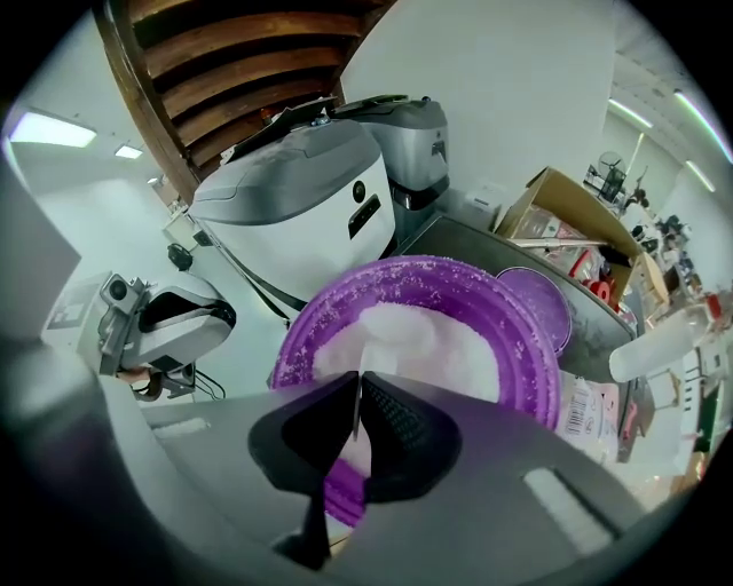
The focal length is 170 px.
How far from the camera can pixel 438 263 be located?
0.115 meters

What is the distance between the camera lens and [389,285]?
140 mm

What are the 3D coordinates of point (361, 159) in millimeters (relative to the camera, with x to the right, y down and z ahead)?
(-5, -299, 352)

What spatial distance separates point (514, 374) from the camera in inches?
3.67

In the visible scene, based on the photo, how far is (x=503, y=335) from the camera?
104 millimetres

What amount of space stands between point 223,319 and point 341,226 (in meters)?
0.326

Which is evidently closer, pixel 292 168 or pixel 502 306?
pixel 502 306

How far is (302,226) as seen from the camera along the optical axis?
312 mm

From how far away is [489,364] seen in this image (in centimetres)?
11.6

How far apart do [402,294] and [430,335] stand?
45 millimetres

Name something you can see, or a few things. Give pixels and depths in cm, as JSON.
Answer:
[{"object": "thin white scoop", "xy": [394, 330], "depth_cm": 15.0}]

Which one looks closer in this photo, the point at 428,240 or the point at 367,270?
the point at 367,270

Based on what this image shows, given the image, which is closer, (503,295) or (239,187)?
(503,295)

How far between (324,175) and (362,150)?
0.143 metres

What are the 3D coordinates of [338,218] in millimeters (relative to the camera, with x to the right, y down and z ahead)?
(-55, -152, 361)

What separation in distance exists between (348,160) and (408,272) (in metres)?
0.336

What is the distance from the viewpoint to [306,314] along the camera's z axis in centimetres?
11.1

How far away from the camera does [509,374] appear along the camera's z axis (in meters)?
0.099
